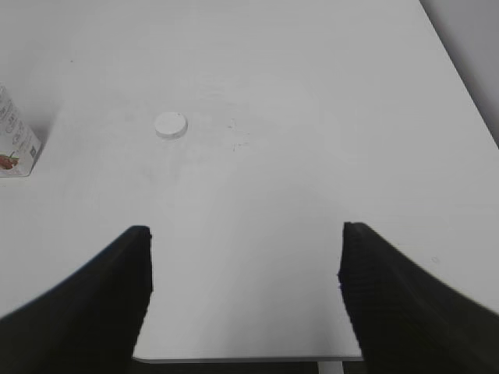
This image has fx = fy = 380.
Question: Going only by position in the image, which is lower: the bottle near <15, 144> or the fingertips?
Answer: the fingertips

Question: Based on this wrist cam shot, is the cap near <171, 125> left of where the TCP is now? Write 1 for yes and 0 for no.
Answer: 1

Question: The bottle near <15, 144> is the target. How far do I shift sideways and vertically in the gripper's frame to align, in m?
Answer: 0.241m left / 0.069m down

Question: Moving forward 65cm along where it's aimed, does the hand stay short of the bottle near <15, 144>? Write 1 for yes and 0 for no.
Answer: 0

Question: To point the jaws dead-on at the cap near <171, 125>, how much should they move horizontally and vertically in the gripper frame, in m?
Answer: 0.087m left / 0.070m down

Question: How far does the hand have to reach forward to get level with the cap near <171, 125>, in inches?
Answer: 14.2in

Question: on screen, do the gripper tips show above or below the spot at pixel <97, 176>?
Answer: below

